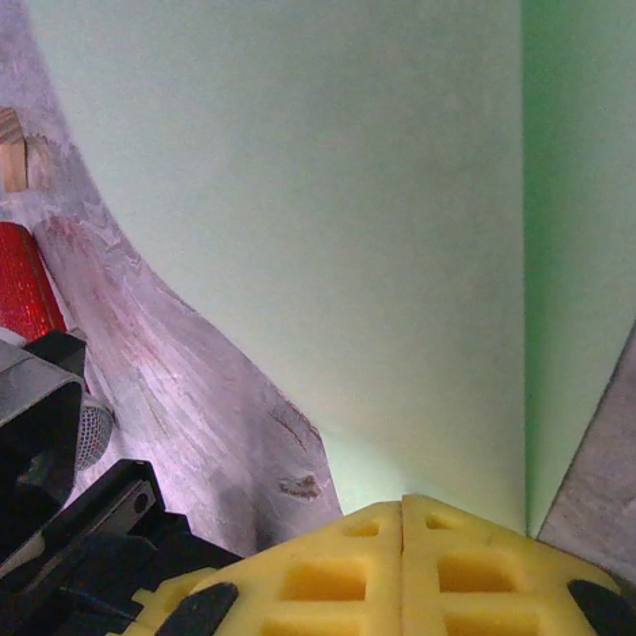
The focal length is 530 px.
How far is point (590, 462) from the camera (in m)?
0.065
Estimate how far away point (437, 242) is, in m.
0.069
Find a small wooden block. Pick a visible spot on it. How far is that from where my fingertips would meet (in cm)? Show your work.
Where the fingertips would meet: pixel (404, 525), depth ≈ 9.3 cm
Small wooden block: pixel (7, 129), depth ≈ 34.2 cm
Ahead = object depth - fingertip depth = 34.2 - 9.3 = 24.9 cm
Right of the fingertips ≈ -25.7 cm
Down from the fingertips ≈ -16.4 cm
Straight-line distance = √(ahead² + right² + down²) = √(24.9² + (-25.7)² + (-16.4)²) = 39.4 cm
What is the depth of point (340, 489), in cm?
11.7
